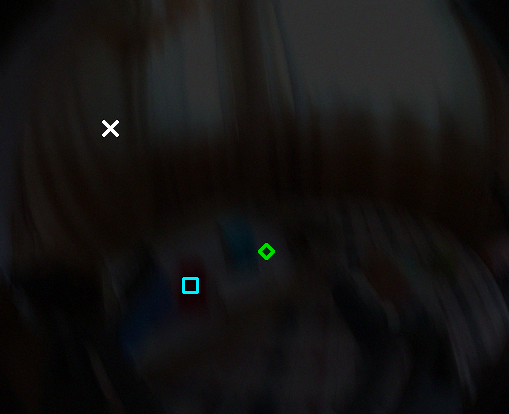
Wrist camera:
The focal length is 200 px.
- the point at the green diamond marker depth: 28 centimetres
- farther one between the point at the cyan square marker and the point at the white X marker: The point at the white X marker
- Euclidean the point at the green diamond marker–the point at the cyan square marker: 12 centimetres
